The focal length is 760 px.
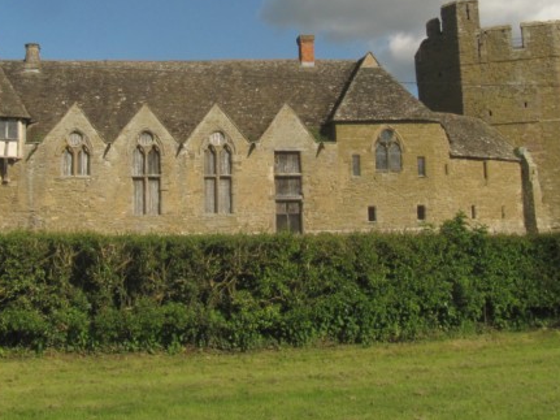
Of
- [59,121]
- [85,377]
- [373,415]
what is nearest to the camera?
[373,415]

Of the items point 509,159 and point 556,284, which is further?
point 509,159

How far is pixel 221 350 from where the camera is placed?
15466 mm

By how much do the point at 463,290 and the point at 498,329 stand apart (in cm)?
149

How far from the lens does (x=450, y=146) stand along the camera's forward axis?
124 feet

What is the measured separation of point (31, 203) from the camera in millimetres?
33914

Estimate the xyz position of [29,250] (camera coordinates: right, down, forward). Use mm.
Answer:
(-4973, 793, 15008)

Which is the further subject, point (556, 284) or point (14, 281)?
point (556, 284)

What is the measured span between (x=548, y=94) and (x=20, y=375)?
36780 mm

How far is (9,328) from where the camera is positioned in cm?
1491

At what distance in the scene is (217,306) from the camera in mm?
15677

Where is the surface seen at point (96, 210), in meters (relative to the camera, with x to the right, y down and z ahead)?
(-8.32, -0.01, 34.32)

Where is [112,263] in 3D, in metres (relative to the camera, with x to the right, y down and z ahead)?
(-3.37, 1.06, 15.30)

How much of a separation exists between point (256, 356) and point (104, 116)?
24.0 m

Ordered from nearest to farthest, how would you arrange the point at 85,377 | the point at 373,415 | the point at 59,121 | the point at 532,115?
the point at 373,415 < the point at 85,377 < the point at 59,121 < the point at 532,115

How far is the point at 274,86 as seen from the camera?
39.0 metres

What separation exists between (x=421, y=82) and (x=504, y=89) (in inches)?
232

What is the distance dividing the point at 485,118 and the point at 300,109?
1227 cm

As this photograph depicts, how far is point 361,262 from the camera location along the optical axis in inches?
637

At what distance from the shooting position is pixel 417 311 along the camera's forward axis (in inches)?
653

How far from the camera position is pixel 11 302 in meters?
15.0

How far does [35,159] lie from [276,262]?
21.7 m

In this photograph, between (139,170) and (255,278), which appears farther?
(139,170)
